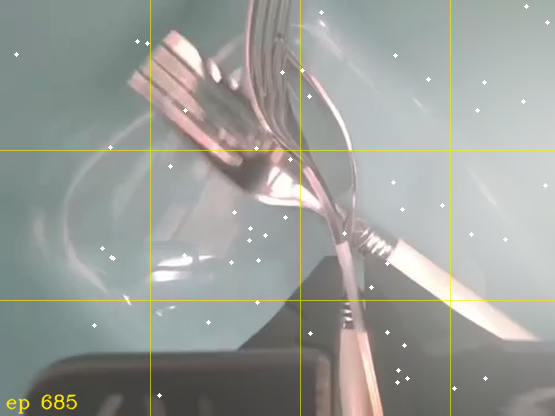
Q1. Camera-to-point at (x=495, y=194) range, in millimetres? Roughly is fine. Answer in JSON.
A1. {"estimate_mm": 119}

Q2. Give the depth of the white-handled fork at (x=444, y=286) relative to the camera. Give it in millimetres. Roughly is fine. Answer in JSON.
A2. {"estimate_mm": 113}

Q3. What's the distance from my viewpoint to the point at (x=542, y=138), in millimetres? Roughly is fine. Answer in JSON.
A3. {"estimate_mm": 122}

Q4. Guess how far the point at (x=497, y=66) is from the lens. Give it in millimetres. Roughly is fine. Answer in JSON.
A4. {"estimate_mm": 121}

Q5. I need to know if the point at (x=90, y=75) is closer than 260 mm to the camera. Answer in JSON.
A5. {"estimate": true}

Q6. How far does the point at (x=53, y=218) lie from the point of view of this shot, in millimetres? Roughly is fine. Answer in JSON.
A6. {"estimate_mm": 119}

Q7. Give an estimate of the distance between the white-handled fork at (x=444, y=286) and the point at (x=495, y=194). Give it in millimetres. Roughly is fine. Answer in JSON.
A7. {"estimate_mm": 36}

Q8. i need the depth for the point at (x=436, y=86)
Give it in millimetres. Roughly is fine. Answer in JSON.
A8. {"estimate_mm": 119}

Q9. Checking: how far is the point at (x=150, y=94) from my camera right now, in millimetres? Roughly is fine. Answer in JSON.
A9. {"estimate_mm": 113}

